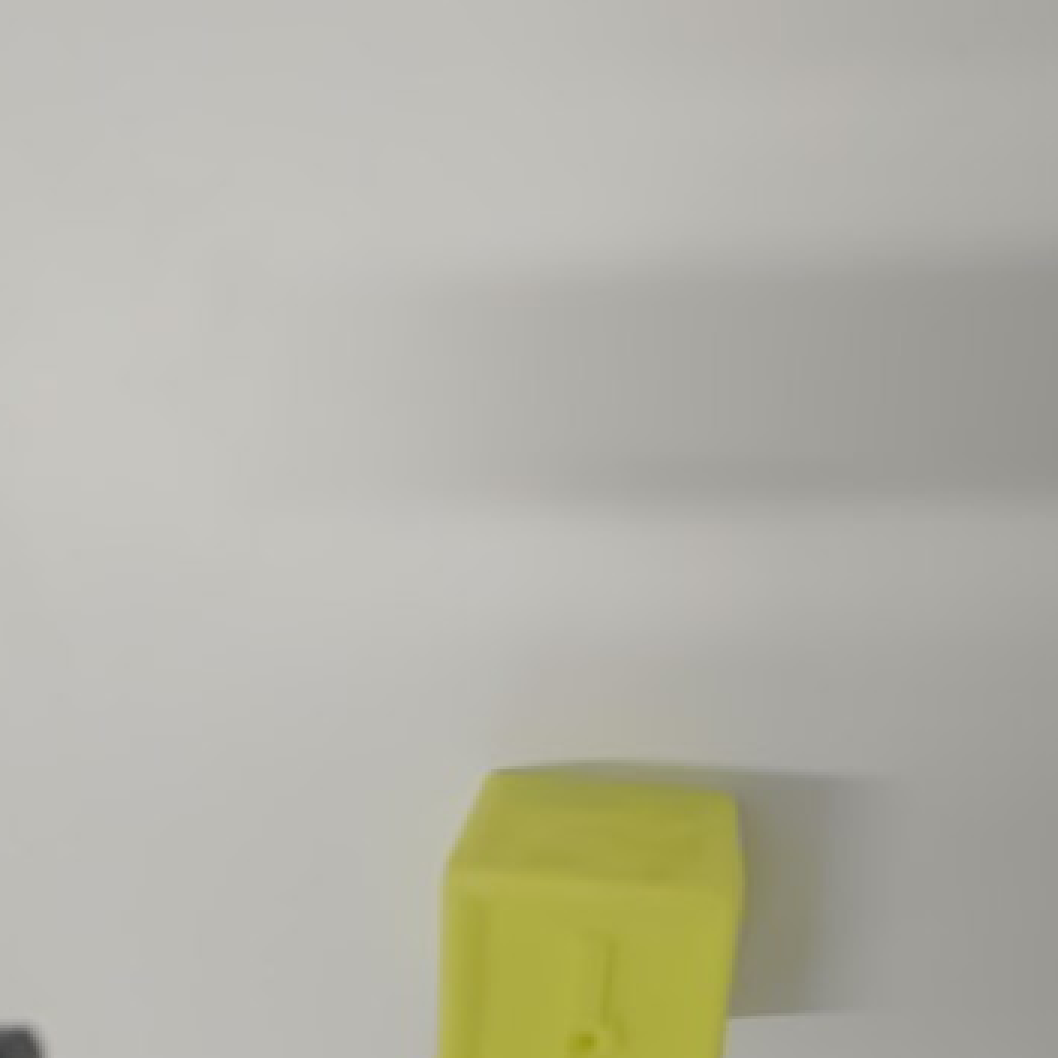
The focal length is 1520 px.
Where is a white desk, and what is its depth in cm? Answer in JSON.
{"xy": [125, 399], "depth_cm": 30.4}
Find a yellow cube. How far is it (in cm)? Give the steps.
Pixel: (586, 966)
Edge pixels: (442, 944), (736, 972)
Size in the image = √((736 − 442)² + (972 − 944)²) = 295 px
Real size ≈ 5.4 cm
Depth = focal length × real size ÷ size in the image = 1520 × 5.4 ÷ 295 = 27.8 cm
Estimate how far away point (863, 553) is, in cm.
30.7
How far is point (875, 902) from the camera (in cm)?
32.8
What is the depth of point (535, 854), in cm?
28.4
